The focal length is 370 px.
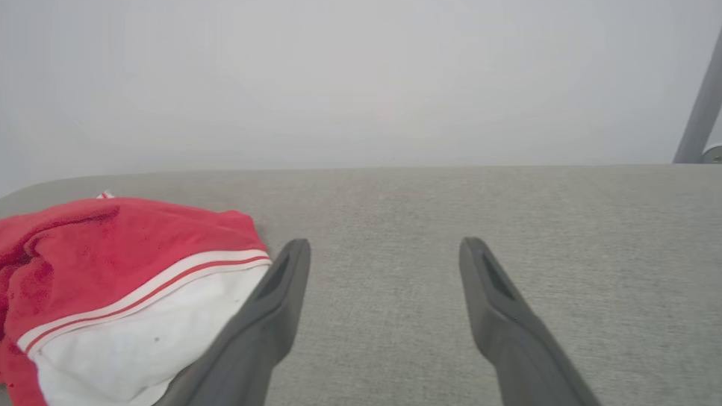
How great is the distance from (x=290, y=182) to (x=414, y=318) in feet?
0.72

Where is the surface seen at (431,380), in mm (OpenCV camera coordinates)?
(38, 96, 205)

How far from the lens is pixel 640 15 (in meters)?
0.38

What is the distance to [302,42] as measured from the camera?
47.8cm

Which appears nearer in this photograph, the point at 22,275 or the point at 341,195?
the point at 22,275

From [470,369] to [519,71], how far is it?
370 mm

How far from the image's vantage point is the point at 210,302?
24.1cm

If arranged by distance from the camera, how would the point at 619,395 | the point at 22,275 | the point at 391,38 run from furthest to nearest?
the point at 391,38 → the point at 22,275 → the point at 619,395

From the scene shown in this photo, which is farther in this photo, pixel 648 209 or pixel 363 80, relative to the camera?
pixel 363 80

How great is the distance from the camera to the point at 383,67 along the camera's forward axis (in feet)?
1.56

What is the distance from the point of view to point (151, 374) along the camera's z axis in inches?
8.62

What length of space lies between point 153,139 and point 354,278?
0.52 m

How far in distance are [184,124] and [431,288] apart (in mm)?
506

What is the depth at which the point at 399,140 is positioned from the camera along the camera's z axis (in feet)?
1.75

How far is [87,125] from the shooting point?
0.64 meters

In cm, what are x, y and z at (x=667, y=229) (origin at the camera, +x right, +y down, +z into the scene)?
(22.3, 2.0, 26.1)

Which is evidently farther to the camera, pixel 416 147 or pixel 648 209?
pixel 416 147

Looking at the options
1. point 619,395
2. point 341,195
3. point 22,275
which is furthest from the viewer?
point 341,195

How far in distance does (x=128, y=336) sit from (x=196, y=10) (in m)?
0.42

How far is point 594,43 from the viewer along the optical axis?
0.41 m

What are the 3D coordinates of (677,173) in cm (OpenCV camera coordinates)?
(28.1, -2.6, 31.4)

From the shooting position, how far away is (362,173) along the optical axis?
0.39m

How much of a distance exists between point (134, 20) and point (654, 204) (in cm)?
63.7
